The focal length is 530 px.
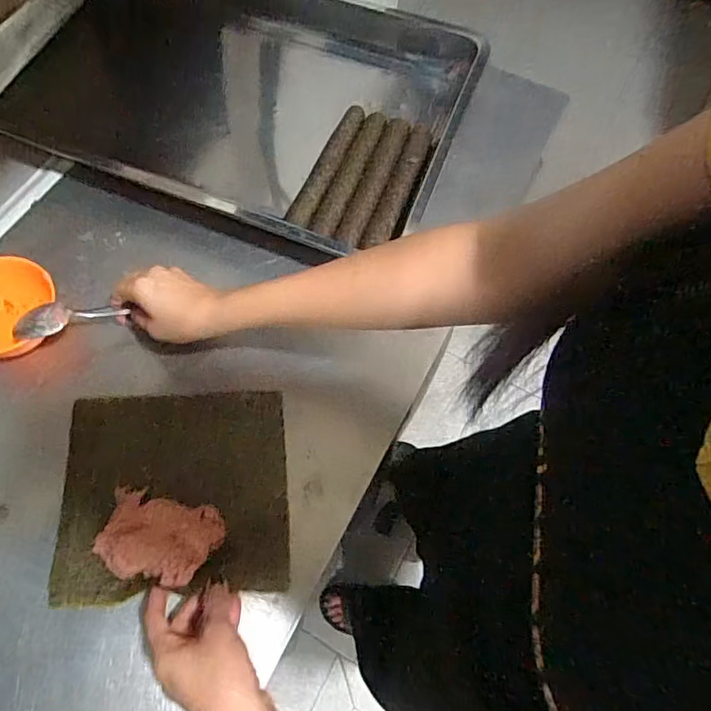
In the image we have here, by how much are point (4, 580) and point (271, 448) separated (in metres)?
0.254

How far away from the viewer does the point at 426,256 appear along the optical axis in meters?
0.391

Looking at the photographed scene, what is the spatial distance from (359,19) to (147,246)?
0.421 metres

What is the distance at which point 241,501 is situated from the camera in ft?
1.491

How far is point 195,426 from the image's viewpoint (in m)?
0.484

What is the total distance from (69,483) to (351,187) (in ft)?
1.381

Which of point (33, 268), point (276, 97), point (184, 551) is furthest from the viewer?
point (276, 97)

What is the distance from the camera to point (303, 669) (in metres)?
1.095

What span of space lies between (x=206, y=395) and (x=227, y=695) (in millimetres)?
258

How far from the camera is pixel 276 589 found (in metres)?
0.408

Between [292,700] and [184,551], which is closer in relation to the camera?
[184,551]

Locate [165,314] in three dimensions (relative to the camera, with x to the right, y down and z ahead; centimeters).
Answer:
(-17.1, -3.6, 44.5)

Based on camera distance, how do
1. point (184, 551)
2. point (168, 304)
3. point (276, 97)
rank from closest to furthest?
point (184, 551) → point (168, 304) → point (276, 97)

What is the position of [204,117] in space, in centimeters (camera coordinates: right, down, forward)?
(-23.2, -35.3, 76.5)

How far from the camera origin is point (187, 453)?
0.472m

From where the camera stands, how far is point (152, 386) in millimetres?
489

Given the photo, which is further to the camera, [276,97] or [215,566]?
[276,97]

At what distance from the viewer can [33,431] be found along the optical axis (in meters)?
0.457

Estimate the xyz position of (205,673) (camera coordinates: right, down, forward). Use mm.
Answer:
(-102, 211, 331)

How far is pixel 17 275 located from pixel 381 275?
367 millimetres

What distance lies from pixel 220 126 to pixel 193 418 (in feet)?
1.644

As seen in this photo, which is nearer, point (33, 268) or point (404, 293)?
point (404, 293)

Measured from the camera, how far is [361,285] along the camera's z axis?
410 mm
